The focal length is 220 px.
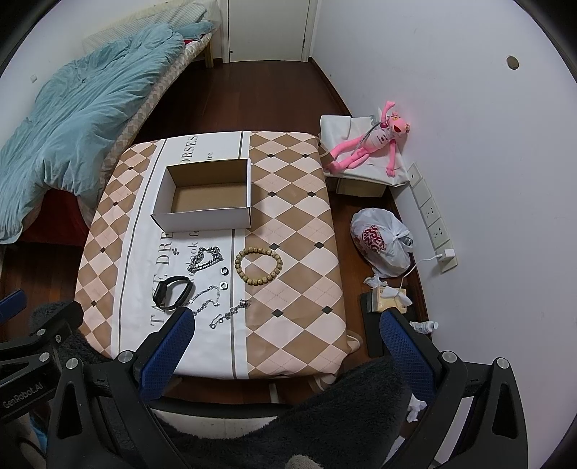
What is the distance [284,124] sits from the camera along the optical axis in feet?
4.111

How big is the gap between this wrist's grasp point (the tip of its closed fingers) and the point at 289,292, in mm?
247

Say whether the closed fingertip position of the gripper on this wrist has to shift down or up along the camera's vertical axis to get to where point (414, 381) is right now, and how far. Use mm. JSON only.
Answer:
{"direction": "down", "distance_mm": 18}

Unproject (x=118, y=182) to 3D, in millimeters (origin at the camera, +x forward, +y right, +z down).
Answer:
(443, -441, -164)

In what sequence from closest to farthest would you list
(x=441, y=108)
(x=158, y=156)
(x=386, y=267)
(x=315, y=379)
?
(x=315, y=379), (x=158, y=156), (x=441, y=108), (x=386, y=267)

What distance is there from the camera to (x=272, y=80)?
1546mm

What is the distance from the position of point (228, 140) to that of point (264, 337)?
1.560ft

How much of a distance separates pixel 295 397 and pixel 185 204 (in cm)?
68.4

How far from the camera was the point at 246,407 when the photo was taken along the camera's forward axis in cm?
32.0

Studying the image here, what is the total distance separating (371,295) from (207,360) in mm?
666

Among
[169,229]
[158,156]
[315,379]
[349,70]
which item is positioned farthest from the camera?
[349,70]

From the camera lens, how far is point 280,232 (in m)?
0.419

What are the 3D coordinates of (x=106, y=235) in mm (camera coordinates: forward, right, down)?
(380, -406, -23)

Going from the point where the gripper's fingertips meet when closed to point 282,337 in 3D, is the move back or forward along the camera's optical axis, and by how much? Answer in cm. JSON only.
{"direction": "forward", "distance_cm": 21.0}

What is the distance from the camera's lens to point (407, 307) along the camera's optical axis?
781 mm

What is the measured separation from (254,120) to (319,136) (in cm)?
50.7

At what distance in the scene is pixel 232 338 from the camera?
1.087 ft

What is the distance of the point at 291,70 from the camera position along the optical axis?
1.687 m

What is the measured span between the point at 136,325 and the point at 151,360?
13.82 inches

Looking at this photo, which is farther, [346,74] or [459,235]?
[346,74]

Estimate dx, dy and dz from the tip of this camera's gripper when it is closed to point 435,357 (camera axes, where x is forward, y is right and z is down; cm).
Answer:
(-6.7, 5.5, 0.6)

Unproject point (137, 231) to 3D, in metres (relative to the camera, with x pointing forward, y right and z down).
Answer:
(0.393, -0.315, -0.030)

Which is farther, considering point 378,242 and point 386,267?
point 386,267

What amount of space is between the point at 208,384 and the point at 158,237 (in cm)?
55.7

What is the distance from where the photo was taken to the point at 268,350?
1.080 ft

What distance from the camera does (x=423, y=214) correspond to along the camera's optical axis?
746 millimetres

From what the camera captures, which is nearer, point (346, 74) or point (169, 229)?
point (169, 229)
